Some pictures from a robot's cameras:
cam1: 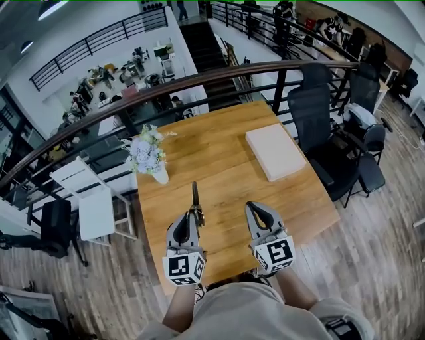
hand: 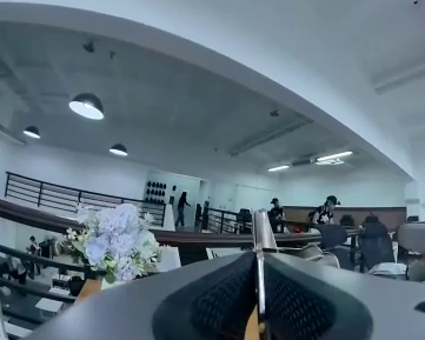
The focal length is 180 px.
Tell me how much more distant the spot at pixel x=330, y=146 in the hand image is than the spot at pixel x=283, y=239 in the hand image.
3.57 m
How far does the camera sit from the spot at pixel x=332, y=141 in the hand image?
4.44 m
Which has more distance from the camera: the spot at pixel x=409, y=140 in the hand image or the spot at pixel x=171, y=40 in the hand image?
the spot at pixel x=409, y=140 in the hand image
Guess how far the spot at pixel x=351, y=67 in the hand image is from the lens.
1.88 m
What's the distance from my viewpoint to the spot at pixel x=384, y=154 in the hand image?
1.97 m
